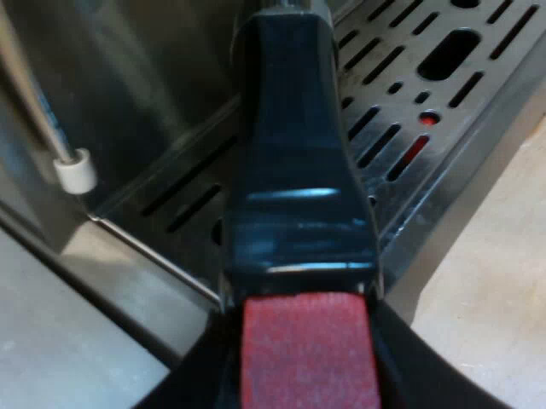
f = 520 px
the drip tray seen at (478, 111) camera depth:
27 centimetres
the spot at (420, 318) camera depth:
25 centimetres
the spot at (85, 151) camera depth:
21 centimetres
